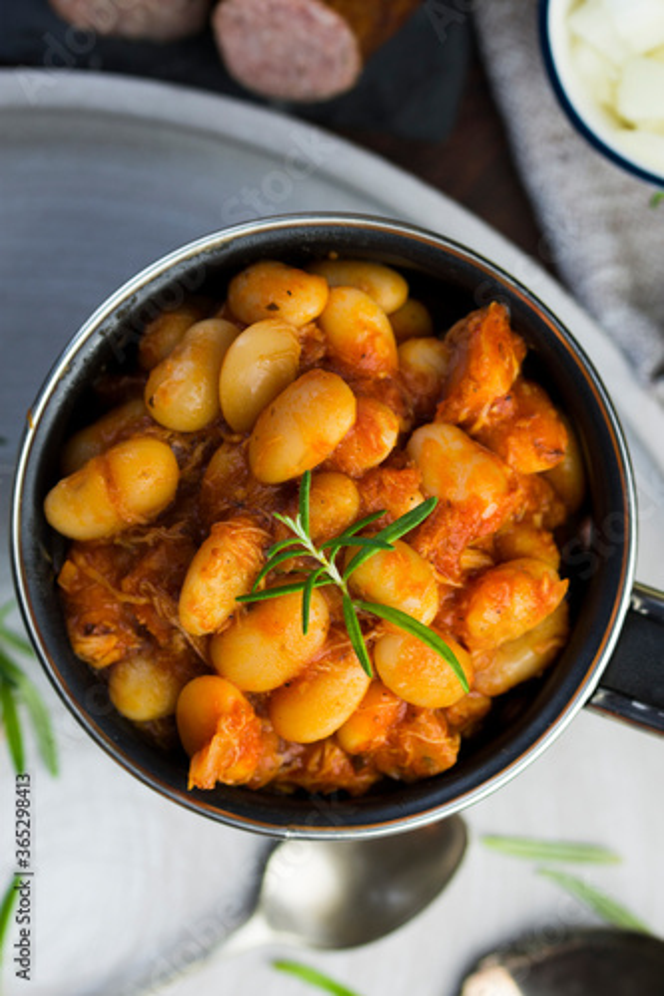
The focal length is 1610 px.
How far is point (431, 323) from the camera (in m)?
0.358
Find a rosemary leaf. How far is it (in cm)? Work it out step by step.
Pixel: (551, 849)
Endpoints: (483, 841), (621, 859)
Size in the image = sqrt((621 - 483)**2 + (859 - 841)**2) = 139 px
True size ~ 3.6 cm
Distance = focal length * true size / size in the image = 1610 * 3.6 / 139 = 41.7 cm
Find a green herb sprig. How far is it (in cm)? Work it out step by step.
Pixel: (343, 576)
Endpoints: (274, 514), (467, 680)
Size in the image = sqrt((467 - 274)**2 + (680 - 514)**2) = 255 px
True size ~ 5.0 cm
Distance = focal length * true size / size in the image = 1610 * 5.0 / 255 = 31.6 cm
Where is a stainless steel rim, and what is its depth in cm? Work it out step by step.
Pixel: (220, 244)
Endpoints: (178, 249), (477, 799)
Size in the image = sqrt((477 - 178)**2 + (799 - 249)**2) = 626 px
True size ~ 13.1 cm
Distance = focal length * true size / size in the image = 1610 * 13.1 / 626 = 33.7 cm
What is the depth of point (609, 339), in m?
0.423
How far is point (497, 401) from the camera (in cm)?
33.4
